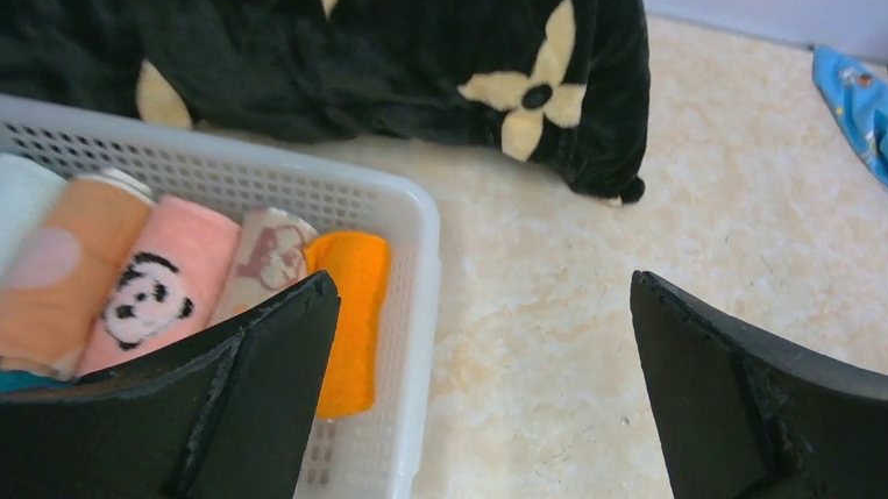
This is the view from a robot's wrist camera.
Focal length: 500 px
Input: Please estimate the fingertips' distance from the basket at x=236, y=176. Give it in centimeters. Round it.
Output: Roughly 29 centimeters.
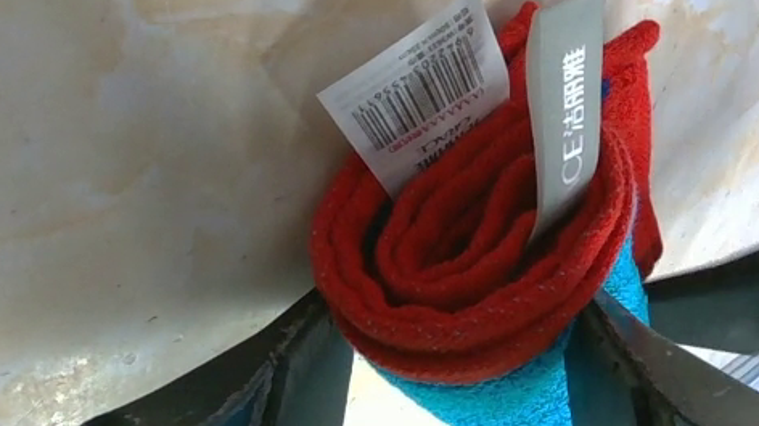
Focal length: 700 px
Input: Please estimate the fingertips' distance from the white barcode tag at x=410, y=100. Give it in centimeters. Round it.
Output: Roughly 4 centimeters.
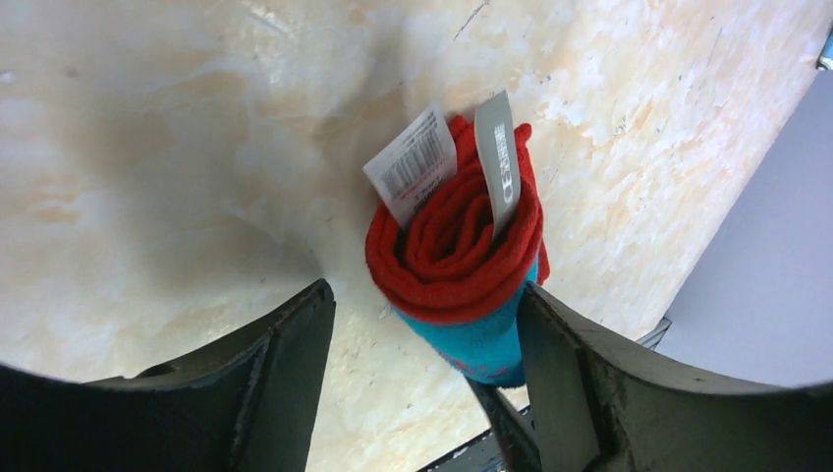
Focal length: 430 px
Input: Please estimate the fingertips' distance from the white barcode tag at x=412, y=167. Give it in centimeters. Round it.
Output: Roughly 4 centimeters.
